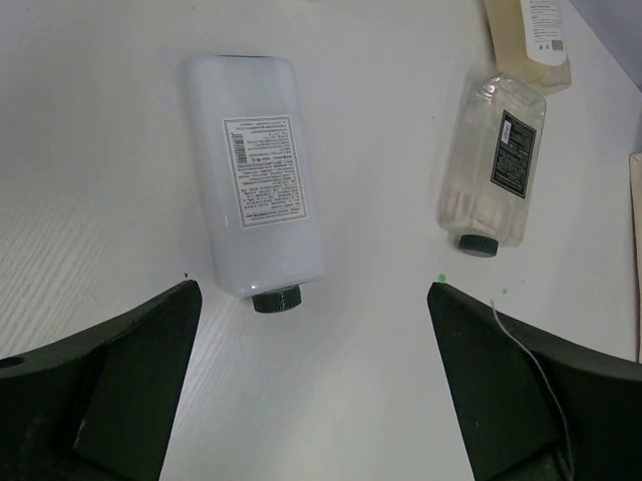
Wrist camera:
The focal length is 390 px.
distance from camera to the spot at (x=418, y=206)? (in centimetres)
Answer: The camera is 38.1 cm from the spot at (x=418, y=206).
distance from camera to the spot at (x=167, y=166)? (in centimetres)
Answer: The camera is 28.2 cm from the spot at (x=167, y=166).
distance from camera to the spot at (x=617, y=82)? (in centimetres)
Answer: The camera is 54.1 cm from the spot at (x=617, y=82).
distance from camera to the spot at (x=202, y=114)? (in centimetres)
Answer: The camera is 25.4 cm from the spot at (x=202, y=114).
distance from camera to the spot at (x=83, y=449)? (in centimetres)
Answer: The camera is 7.7 cm from the spot at (x=83, y=449).
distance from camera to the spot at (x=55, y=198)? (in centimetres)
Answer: The camera is 25.2 cm from the spot at (x=55, y=198).
